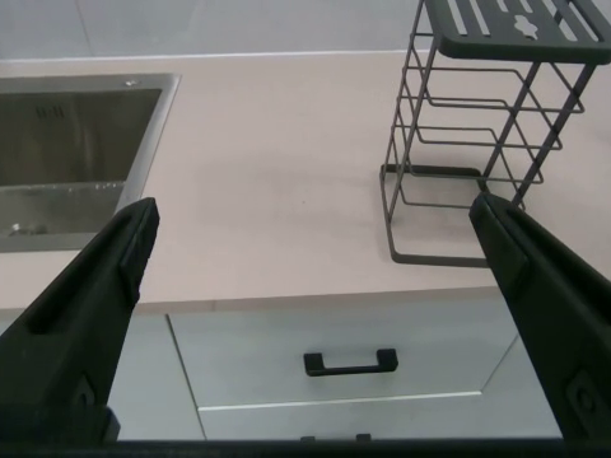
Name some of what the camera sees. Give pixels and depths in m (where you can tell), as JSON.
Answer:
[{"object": "black handle", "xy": [351, 370], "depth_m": 0.483}, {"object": "rack", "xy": [493, 127]}]

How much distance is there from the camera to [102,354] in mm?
88

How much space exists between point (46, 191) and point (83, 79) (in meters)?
0.218

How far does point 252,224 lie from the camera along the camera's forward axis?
45.1cm

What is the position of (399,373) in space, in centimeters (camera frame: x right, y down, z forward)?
(11.4, 17.6, 51.4)

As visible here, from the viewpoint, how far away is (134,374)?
1.529 ft

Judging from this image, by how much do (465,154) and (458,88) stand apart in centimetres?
21.6

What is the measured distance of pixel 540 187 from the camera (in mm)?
515

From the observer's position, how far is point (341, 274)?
0.401 metres

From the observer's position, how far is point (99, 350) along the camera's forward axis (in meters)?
0.086

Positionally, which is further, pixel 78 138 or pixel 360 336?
pixel 78 138

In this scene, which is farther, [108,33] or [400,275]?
[108,33]

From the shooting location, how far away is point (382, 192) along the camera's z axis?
1.607ft

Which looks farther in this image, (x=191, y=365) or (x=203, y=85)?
(x=203, y=85)

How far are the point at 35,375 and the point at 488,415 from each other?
2.239 feet

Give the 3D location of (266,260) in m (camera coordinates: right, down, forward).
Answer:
(-0.039, 0.031, 0.412)

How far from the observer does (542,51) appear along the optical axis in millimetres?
287

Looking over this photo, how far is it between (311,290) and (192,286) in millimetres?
110
